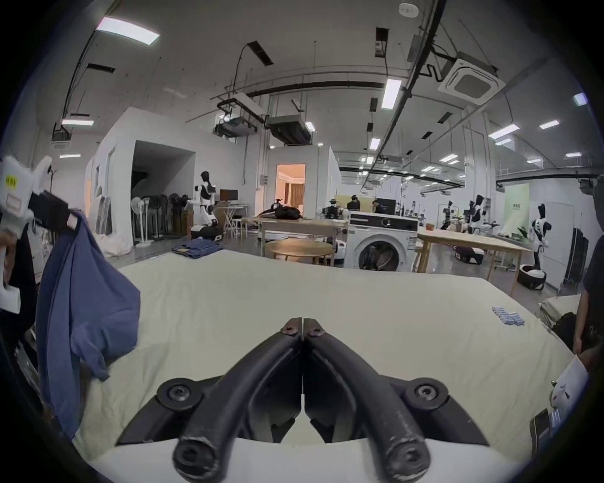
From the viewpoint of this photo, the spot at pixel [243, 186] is 608 centimeters away.
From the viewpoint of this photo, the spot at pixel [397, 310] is 52 centimeters away.
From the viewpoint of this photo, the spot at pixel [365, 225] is 135 centimeters away.
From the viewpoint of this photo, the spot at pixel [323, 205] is 632 centimeters away.
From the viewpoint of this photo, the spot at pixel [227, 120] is 469 centimeters away.
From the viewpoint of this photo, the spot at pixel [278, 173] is 654 centimeters away.
